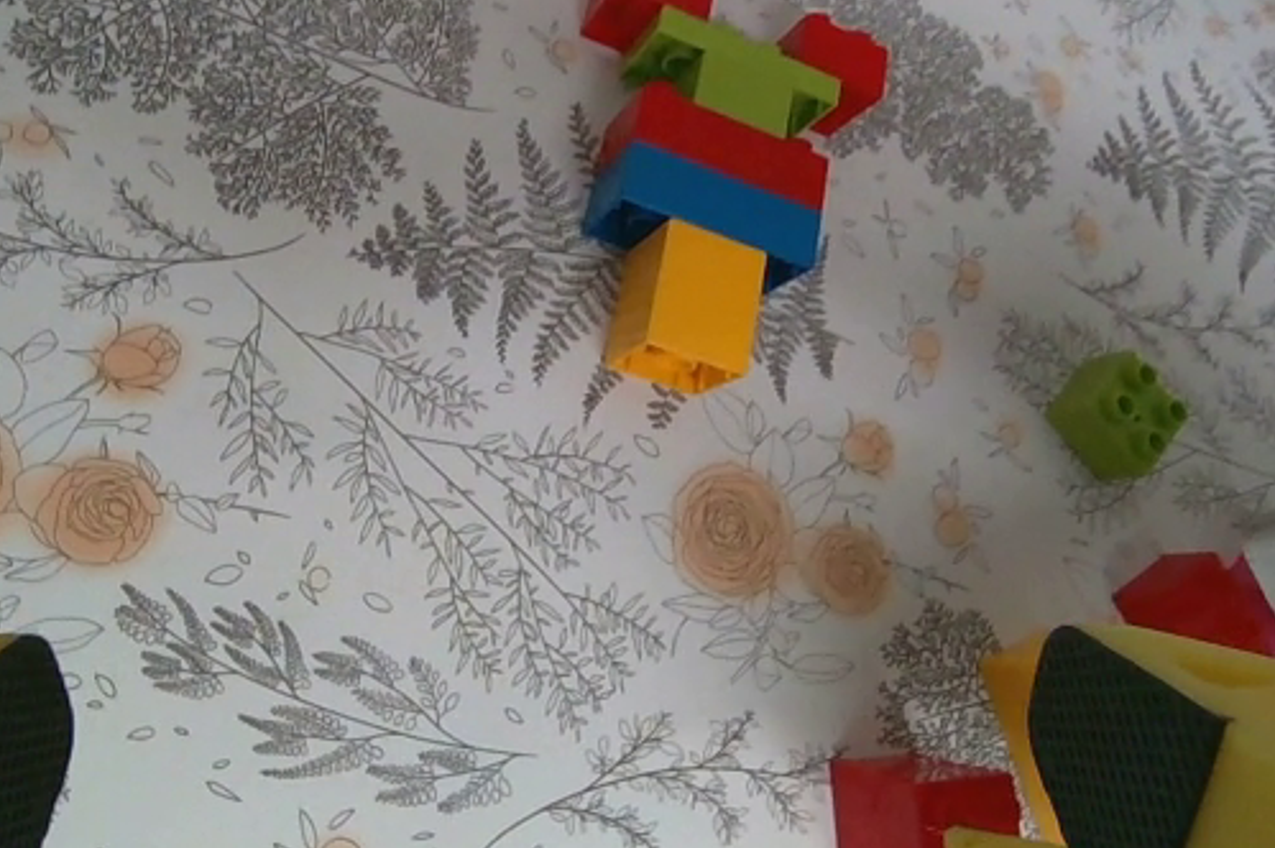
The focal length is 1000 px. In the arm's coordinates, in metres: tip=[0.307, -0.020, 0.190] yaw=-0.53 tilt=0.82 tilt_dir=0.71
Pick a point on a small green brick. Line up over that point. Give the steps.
Small green brick: pixel (1117, 415)
Where the gripper would land: (316, 654)
Gap right in the picture ≈ 0.254 m
Gap up in the picture ≈ 0.069 m
Picture right, in the arm's axes = (cos(yaw), sin(yaw)) = (cos(-0.53), sin(-0.53)) = (0.863, -0.506)
Picture up, in the arm's axes = (-sin(yaw), cos(yaw)) = (0.506, 0.863)
Move = gap right × picture right + gap up × picture up = 0.254 × (0.863, -0.506) + 0.069 × (0.506, 0.863) = (0.254, -0.069) m
Target = tip + move = (0.307, -0.020) + (0.254, -0.069) = (0.561, -0.089) m
Length of the move = √(0.254² + (-0.069)²) = 0.263 m
Lined up already (within 0.02 m)? 0.263 ≥ 0.02, so no
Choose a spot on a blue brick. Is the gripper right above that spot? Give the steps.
Blue brick: pixel (652, 185)
Where the gripper would land: (316, 654)
Gap right in the picture ≈ 0.084 m
Gap up in the picture ≈ 0.124 m
Picture right, in the arm's axes = (cos(yaw), sin(yaw)) = (cos(-0.53), sin(-0.53)) = (0.863, -0.506)
Picture up, in the arm's axes = (-sin(yaw), cos(yaw)) = (0.506, 0.863)
Move = gap right × picture right + gap up × picture up = 0.084 × (0.863, -0.506) + 0.124 × (0.506, 0.863) = (0.135, 0.065) m
Target = tip + move = (0.307, -0.020) + (0.135, 0.065) = (0.442, 0.045) m
Length of the move = √(0.135² + 0.065²) = 0.150 m
Lined up (within 0.02 m)? 0.150 ≥ 0.02, so no
